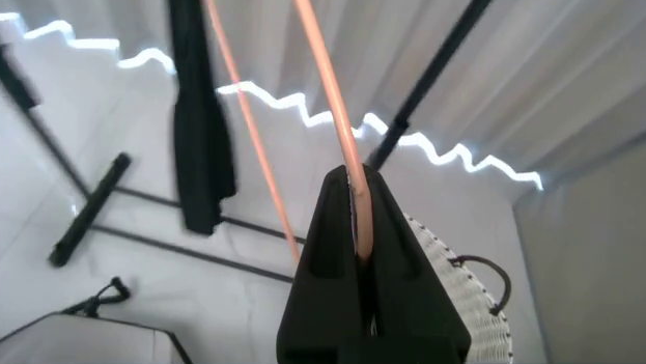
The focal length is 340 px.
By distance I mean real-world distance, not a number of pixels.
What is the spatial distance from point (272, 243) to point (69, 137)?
0.792m

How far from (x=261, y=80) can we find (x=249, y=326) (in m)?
0.932

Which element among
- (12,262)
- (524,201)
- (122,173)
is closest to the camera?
(12,262)

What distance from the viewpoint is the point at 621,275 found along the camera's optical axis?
1.036 metres

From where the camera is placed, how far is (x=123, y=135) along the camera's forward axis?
3.940ft

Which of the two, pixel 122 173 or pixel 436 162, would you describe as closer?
pixel 122 173

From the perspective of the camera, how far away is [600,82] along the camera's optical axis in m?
1.070

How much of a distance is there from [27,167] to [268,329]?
3.048 feet

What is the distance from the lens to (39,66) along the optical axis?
123.3cm

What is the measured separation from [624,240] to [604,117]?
42.7 centimetres

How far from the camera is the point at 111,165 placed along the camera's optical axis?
111.3 cm

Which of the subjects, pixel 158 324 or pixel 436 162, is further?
pixel 436 162

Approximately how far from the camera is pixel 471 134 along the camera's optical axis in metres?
1.414

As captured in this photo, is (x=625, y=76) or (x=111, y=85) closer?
(x=625, y=76)

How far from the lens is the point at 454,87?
48.07 inches

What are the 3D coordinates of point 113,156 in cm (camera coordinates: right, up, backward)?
(-73.2, 9.1, -115.7)

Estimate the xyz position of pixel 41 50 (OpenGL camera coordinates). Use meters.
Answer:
(-1.081, 0.507, -1.265)

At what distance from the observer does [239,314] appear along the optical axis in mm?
1017

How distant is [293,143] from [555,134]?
40.38 inches

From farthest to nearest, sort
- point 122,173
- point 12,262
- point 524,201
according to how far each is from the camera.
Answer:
point 524,201 > point 122,173 > point 12,262

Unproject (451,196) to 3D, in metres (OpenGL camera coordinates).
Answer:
(0.557, -0.062, -1.446)

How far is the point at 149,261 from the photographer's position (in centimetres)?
102.4

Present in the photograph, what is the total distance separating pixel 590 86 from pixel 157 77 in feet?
5.179
